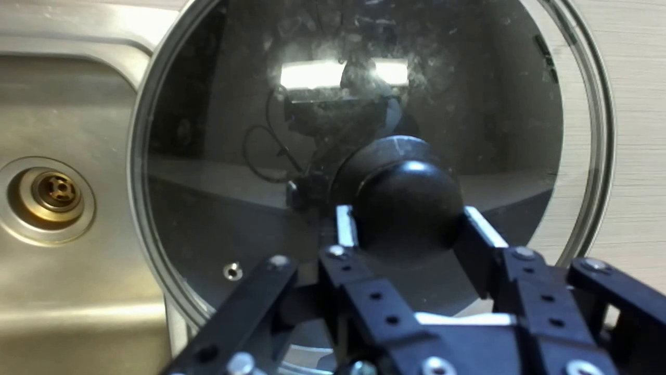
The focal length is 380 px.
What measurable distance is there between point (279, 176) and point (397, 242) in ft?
0.26

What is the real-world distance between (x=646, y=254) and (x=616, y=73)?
0.22 metres

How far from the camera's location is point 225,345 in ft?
0.28

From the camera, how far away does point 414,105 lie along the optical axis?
0.20 meters

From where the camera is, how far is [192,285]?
0.697 ft

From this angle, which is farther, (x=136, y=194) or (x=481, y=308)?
(x=481, y=308)

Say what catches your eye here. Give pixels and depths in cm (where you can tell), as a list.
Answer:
- drain [57,190]: 50.3 cm
- little metal ring [232,270]

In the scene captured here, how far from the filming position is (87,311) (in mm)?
566

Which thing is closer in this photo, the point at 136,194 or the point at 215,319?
the point at 215,319

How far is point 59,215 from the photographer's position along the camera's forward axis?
0.52 m

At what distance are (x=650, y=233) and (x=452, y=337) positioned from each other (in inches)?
17.76

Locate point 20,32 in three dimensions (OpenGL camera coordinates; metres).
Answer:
(-0.225, 0.112, -0.274)

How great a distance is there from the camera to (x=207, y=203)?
202 mm

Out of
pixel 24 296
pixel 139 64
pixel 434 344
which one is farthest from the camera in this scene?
pixel 24 296

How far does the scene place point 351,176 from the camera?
0.518 feet

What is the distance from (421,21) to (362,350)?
0.16 meters

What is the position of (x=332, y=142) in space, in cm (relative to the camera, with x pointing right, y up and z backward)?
(-0.1, 2.4, -19.9)

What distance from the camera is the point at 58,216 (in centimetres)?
51.6
